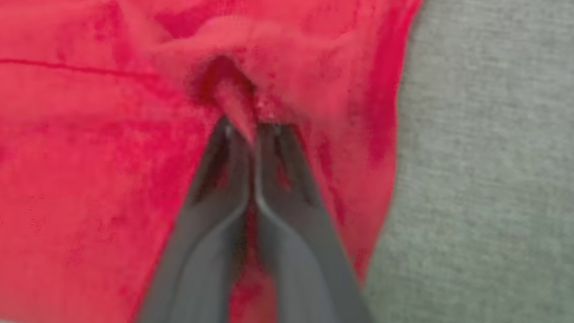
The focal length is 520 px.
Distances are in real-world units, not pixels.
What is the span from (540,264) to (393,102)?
0.149 ft

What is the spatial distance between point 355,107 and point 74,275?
78 mm

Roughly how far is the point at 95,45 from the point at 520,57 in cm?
11.0

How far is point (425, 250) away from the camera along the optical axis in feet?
0.376

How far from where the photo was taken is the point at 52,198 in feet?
0.425

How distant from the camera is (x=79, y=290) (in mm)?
122

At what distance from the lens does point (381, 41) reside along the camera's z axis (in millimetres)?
127

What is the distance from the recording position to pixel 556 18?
0.128 meters

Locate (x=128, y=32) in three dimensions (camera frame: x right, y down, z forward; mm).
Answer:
(-43, -35, 132)

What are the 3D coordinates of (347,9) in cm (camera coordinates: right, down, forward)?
(1.6, -4.0, 13.2)

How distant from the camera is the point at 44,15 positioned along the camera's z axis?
0.137 m

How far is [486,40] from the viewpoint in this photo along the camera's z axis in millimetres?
128

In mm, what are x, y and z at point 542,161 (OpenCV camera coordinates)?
(56, 0, 118)

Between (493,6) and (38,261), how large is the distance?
131mm

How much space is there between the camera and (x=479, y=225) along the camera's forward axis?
0.378 feet

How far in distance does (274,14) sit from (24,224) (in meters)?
0.085

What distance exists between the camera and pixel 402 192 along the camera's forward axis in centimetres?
11.9

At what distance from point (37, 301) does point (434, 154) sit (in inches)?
3.92
